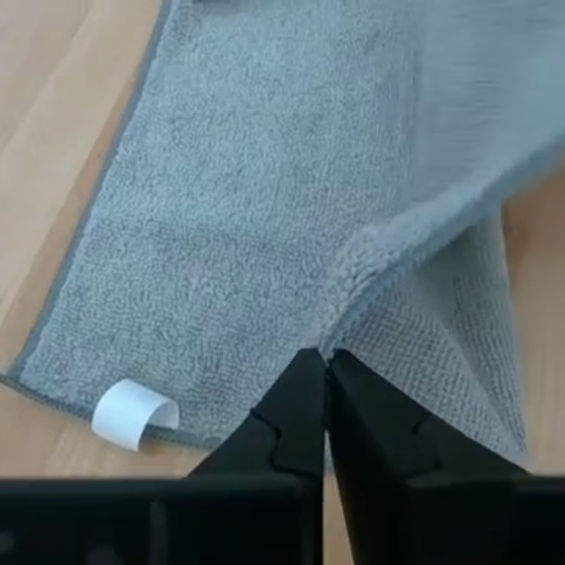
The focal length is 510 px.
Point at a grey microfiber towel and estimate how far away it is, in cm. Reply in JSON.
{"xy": [342, 126], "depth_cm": 23.2}
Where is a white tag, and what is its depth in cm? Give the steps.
Position in the image: (134, 407)
Edges: (121, 446), (150, 390)
Size in pixels = sqrt((150 - 121)^2 + (446 - 390)^2) = 63 px
Physical size ≈ 2.1 cm
Distance from the camera = focal length * physical size / size in pixels = 510 * 2.1 / 63 = 17.0 cm
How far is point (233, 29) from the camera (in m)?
0.27
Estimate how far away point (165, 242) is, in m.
0.22
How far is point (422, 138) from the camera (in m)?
0.21
